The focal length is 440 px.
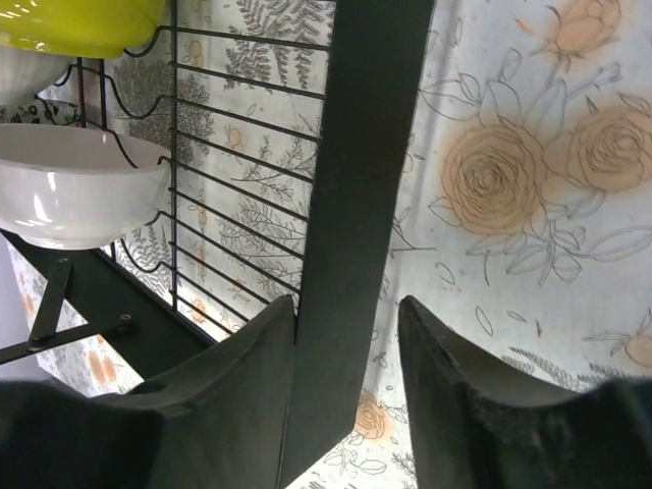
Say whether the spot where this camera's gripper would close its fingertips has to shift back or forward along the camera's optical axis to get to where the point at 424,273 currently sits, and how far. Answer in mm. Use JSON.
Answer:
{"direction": "forward", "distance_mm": 41}

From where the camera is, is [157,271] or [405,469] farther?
[157,271]

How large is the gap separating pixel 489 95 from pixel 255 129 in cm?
13.3

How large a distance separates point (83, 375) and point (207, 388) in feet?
1.886

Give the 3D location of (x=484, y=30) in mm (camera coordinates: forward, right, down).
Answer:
(153, 56, -76)

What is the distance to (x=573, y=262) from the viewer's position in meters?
0.148

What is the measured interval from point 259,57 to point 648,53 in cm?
17.4

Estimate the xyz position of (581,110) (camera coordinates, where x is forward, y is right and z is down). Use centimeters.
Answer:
(13.7, 8.2, -4.3)

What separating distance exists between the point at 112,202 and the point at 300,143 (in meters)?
0.112

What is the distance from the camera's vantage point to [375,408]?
0.742 feet

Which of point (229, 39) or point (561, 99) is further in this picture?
point (229, 39)

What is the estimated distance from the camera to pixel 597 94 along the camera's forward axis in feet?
0.438

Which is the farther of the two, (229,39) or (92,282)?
(92,282)

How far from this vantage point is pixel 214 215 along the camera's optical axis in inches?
11.37

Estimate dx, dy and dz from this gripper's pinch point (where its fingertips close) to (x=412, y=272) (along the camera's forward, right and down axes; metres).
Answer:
(0.045, 0.031, -0.008)

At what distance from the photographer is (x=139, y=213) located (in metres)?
0.268

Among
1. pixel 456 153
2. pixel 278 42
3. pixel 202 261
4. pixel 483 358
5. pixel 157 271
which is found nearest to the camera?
pixel 483 358

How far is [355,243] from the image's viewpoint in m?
0.176

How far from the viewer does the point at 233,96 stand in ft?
0.827

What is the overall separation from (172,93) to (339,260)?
0.630 ft

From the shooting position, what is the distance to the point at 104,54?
25.7 centimetres

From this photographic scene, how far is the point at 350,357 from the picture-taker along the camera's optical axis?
7.95 inches

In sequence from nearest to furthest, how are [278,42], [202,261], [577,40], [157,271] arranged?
[577,40] → [278,42] → [202,261] → [157,271]

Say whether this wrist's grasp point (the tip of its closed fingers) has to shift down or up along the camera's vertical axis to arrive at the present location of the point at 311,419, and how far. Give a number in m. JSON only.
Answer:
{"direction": "down", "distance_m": 0.055}

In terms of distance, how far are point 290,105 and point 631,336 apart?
0.177 metres

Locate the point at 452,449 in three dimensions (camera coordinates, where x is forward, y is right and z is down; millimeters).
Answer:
(64, 19, 31)

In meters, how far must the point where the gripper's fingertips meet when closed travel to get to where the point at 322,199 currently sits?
0.036
